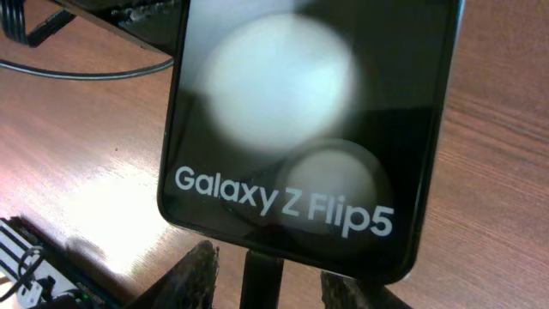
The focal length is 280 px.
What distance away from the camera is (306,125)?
6.8 centimetres

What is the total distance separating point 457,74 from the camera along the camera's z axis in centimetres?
25.0

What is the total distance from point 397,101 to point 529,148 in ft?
0.81

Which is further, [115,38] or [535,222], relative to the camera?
[115,38]

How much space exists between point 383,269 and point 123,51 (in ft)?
1.39

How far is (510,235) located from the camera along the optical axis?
0.739 ft

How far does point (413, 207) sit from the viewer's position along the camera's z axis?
0.06 metres

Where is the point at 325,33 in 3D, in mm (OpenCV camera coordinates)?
(13, -29, 67)

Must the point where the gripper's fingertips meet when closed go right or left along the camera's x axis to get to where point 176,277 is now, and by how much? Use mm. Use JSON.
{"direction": "left", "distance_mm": 23}

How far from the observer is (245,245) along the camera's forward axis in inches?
2.84

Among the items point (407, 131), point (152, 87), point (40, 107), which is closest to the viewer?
point (407, 131)

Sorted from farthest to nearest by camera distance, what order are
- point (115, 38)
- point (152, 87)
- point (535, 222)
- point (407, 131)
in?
point (115, 38), point (152, 87), point (535, 222), point (407, 131)

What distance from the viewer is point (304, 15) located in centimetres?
6.8

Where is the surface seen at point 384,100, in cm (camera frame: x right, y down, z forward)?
(2.5, -1.2, 6.3)

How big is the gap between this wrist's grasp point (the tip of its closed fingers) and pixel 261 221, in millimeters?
30

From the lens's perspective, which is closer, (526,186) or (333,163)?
(333,163)

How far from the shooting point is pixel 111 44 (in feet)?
1.27

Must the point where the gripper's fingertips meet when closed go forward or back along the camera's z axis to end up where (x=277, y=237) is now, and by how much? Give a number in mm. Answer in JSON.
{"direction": "back", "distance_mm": 26}

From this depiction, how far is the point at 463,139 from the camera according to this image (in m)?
0.24

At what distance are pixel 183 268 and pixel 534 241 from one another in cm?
27.9

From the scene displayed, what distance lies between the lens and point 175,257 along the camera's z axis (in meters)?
0.32

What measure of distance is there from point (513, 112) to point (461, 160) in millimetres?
58

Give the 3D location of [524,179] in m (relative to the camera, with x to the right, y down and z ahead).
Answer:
(0.207, 0.021, 0.226)

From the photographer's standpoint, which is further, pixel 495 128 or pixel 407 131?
pixel 495 128

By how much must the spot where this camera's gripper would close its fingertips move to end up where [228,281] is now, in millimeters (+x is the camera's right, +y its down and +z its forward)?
(-46, 102, 202)
